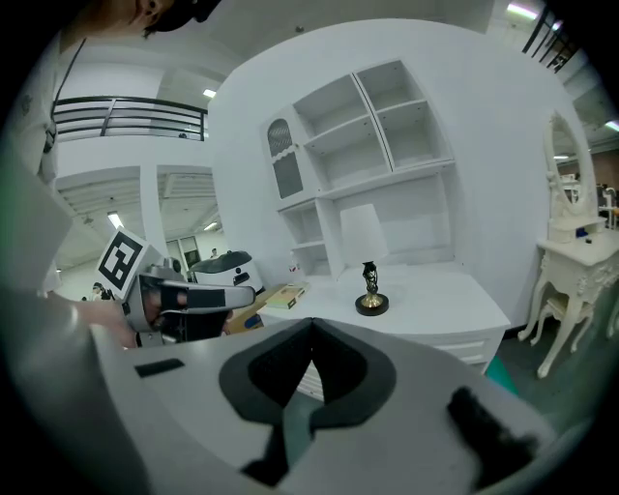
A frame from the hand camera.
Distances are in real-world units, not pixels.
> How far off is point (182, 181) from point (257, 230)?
2.13 m
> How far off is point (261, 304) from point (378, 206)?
1.08 m
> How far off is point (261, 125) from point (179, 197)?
3.10 m
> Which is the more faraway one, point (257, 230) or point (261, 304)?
Point (257, 230)
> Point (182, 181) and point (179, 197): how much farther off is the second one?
0.51 m
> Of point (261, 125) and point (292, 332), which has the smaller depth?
Point (292, 332)
